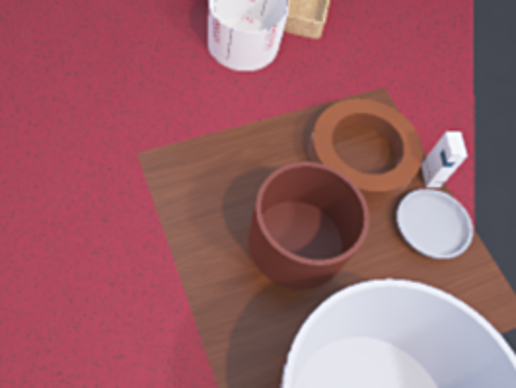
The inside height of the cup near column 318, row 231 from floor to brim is 2.7 inches.
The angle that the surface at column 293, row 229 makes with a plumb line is 90 deg.
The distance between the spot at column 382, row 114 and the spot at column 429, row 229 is 5.1 inches.
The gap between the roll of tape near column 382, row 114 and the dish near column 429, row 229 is 0.3 inches.
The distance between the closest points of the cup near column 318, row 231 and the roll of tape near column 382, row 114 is 0.9 inches.
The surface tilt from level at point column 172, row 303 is 0 deg.
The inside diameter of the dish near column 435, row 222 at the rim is 2.7 inches.
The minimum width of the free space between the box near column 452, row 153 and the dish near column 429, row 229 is 0.4 inches.
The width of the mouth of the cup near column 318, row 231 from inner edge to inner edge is 3.5 inches.
